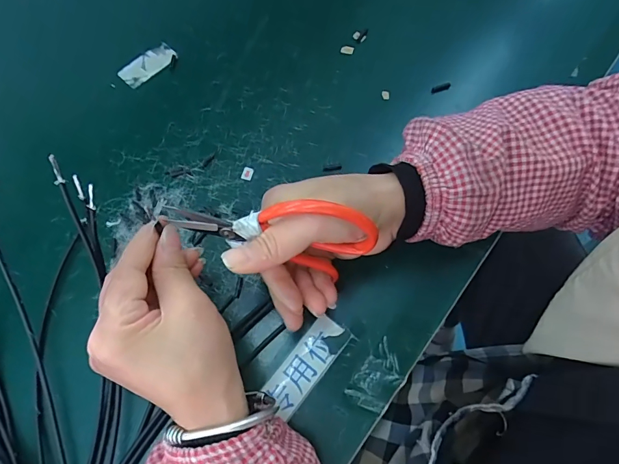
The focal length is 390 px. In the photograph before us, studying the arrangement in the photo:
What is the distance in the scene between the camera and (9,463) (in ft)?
0.816

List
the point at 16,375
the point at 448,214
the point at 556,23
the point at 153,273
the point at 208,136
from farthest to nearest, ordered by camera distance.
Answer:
the point at 556,23, the point at 208,136, the point at 16,375, the point at 448,214, the point at 153,273

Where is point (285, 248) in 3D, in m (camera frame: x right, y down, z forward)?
(-0.014, 0.009, 0.217)

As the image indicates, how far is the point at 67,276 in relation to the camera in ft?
1.007

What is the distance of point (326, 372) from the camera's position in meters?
0.284

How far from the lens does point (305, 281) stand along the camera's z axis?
0.853 ft

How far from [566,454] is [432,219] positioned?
14.7 centimetres

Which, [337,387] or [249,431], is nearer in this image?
[249,431]

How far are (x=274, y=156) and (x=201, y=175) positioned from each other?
0.222ft

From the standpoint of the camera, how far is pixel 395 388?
0.923 ft

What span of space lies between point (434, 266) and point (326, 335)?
0.365 feet

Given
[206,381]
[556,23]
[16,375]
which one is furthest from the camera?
[556,23]

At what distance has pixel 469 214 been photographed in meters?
0.244

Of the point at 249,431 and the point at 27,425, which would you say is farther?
the point at 27,425

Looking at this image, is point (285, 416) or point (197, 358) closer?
point (197, 358)

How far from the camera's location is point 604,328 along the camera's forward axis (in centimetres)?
23.2

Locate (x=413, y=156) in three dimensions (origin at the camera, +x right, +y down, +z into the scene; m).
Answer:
(0.067, -0.049, 0.253)

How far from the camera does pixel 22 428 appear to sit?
262 mm

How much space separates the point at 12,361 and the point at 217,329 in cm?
19.9

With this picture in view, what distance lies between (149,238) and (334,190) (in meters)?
0.113

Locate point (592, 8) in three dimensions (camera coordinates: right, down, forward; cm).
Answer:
(68.3, -54.3, 98.1)

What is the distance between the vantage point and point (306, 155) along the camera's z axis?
0.348 metres

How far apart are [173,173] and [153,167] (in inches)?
0.84
